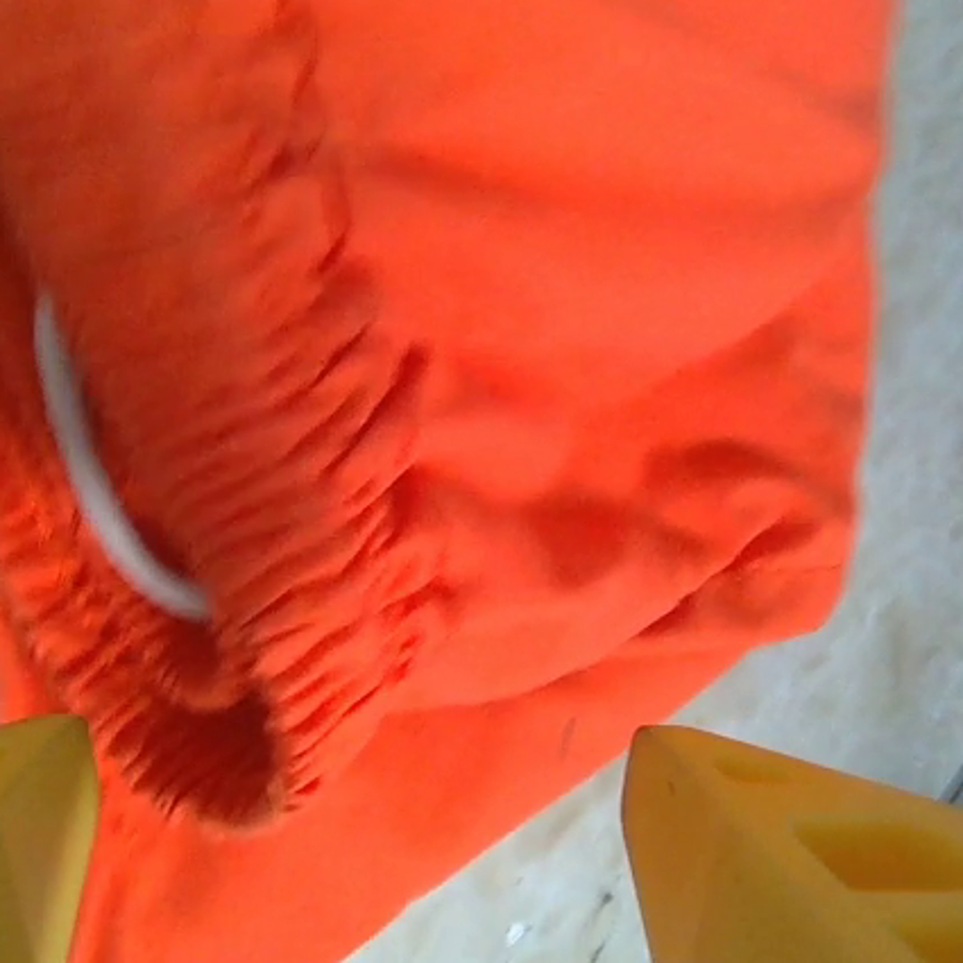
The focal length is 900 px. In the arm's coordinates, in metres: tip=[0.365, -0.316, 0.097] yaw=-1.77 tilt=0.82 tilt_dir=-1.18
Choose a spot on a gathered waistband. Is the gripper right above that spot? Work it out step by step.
Gathered waistband: at (257, 547)
Going straight down, the gripper lands at: (141, 665)
Offset right in the picture ≈ 0.006 m
Offset up in the picture ≈ 0.020 m
Picture right, in the arm's axes = (cos(yaw), sin(yaw)) = (cos(-1.77), sin(-1.77)) = (-0.198, -0.980)
Picture up, in the arm's axes = (-sin(yaw), cos(yaw)) = (0.980, -0.198)
Move = offset right × picture right + offset up × picture up = 0.006 × (-0.198, -0.980) + 0.020 × (0.980, -0.198) = (0.018, -0.010) m
New position = tip + move = (0.365, -0.316) + (0.018, -0.010) = (0.383, -0.326) m
Length of the move = √(0.018² + (-0.010)²) = 0.021 m
Lined up (within 0.02 m)? 0.021 ≥ 0.02, so no
